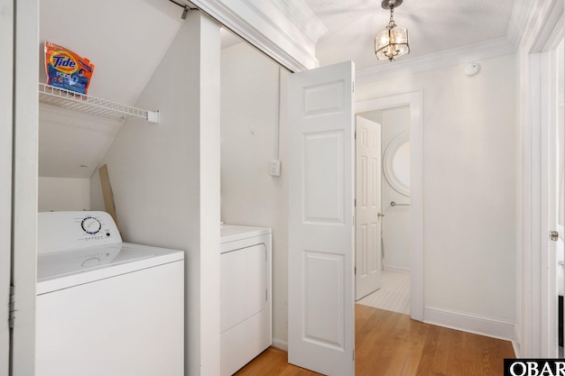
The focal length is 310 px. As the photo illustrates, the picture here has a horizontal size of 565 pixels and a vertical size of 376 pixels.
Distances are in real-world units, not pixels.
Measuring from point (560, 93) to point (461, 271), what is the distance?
181 centimetres

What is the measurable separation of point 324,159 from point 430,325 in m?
1.89

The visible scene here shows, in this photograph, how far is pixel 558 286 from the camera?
2.05m

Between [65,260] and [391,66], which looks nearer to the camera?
[65,260]

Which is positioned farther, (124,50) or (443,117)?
(443,117)

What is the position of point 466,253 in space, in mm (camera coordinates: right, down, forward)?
(1584, 568, 2651)

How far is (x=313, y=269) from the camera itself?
2.07 m

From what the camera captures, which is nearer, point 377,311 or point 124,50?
point 124,50

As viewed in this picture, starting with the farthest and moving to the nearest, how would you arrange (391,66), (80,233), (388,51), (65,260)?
(391,66), (388,51), (80,233), (65,260)

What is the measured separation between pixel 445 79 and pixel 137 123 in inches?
101

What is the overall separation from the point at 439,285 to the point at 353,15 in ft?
7.71

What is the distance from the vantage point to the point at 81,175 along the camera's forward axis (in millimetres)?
1989

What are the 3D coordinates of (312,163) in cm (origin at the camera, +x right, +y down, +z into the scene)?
(21, -17, 209)

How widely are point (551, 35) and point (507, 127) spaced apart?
87cm

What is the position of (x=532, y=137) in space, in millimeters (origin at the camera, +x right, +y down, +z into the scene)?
(1629, -330, 2003)

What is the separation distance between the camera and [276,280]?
2.34 meters

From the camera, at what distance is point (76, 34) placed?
136cm

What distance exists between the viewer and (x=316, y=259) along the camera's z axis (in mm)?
2063

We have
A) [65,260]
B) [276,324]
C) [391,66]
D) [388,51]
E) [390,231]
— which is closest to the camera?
[65,260]

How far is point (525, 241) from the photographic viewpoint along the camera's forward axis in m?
2.08

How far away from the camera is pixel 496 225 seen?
2537 millimetres

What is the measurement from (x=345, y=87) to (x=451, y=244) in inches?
68.9

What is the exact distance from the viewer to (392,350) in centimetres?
229
